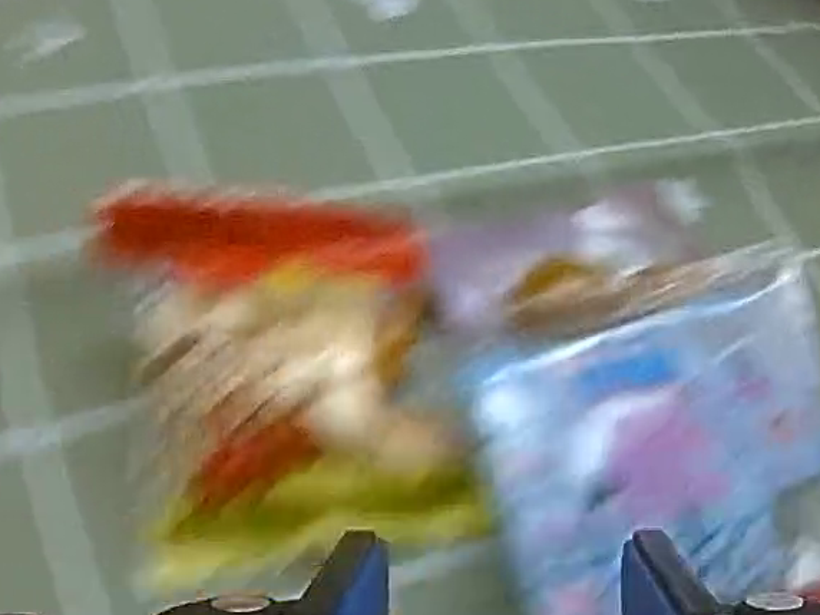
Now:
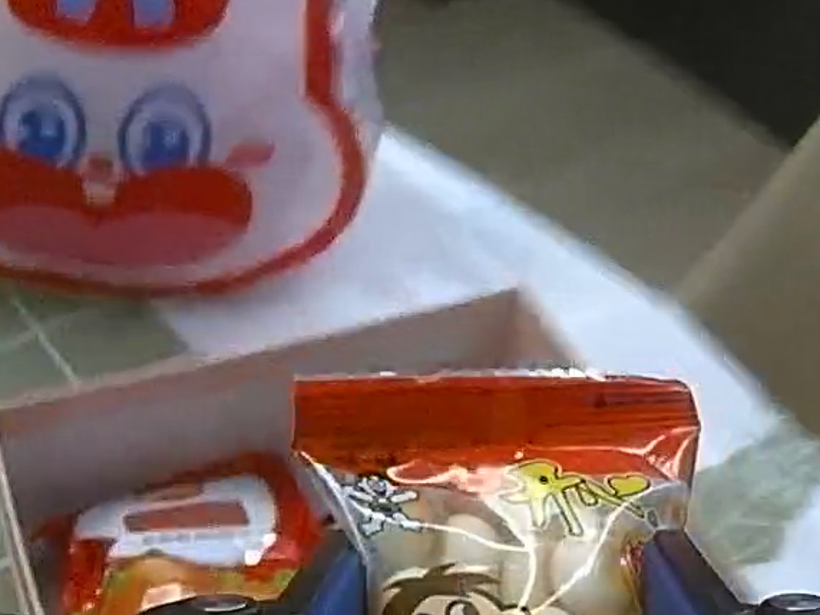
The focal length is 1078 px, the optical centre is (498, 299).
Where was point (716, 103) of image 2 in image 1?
out of view
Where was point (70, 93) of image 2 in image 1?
out of view
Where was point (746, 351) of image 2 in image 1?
out of view
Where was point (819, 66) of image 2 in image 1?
out of view
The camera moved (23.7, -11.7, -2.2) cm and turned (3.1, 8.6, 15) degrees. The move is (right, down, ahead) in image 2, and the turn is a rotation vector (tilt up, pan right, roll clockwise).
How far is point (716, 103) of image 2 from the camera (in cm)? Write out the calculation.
Match in image 1: out of view, so can't triangulate
Depth ≈ 230.8 cm
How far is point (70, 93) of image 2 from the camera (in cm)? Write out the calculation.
Match in image 1: out of view, so can't triangulate
Depth ≈ 37.4 cm
